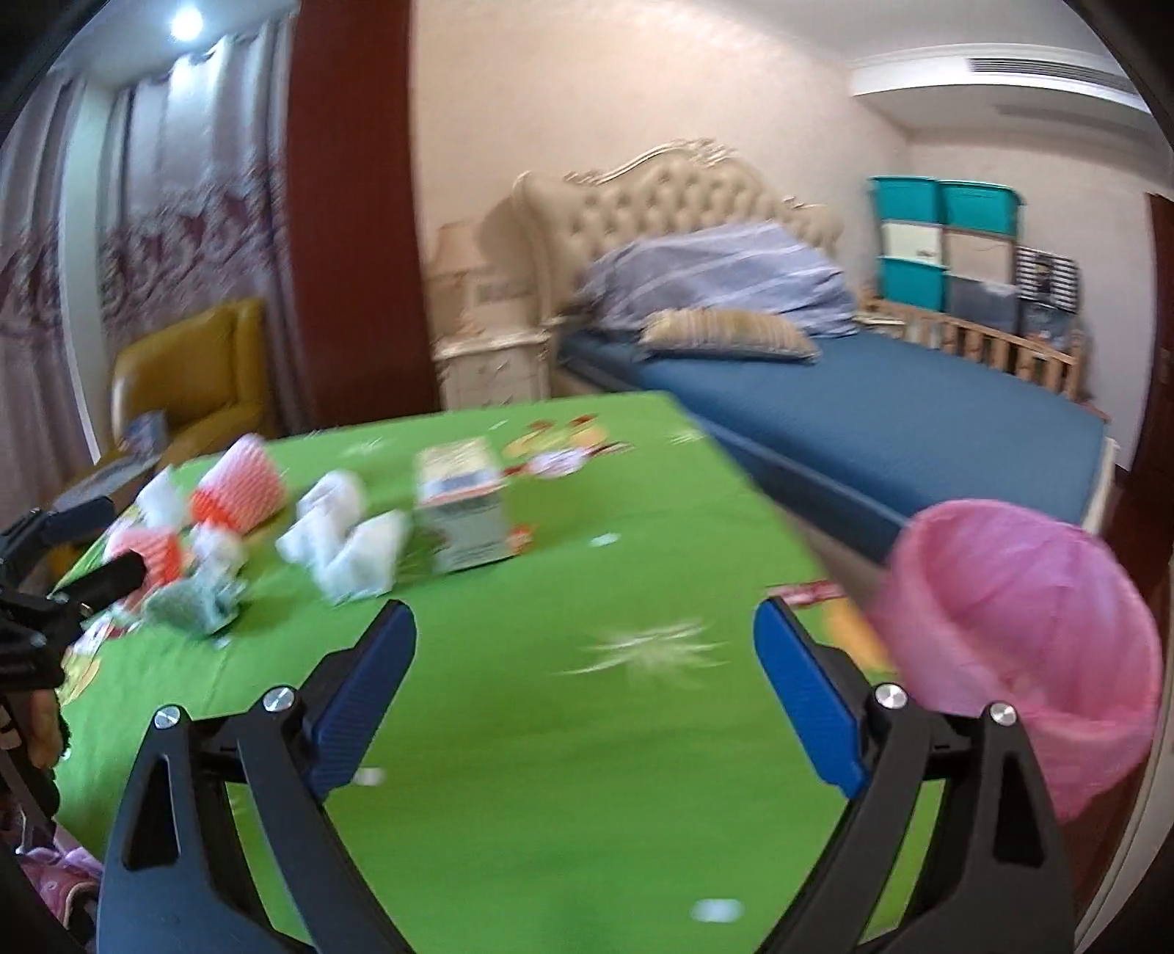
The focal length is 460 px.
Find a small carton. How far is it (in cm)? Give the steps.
Position in the image: (458, 478)
Edges: (418, 514), (502, 497)
Span in pixels = sqrt((502 - 418)^2 + (514 - 497)^2) = 86 px
True span: about 5.0 cm
Distance from the camera = focal length * true span / span in pixels = 460 * 5.0 / 86 = 26.7 cm
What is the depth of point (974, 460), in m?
0.61
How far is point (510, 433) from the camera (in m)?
0.48
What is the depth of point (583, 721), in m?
0.18
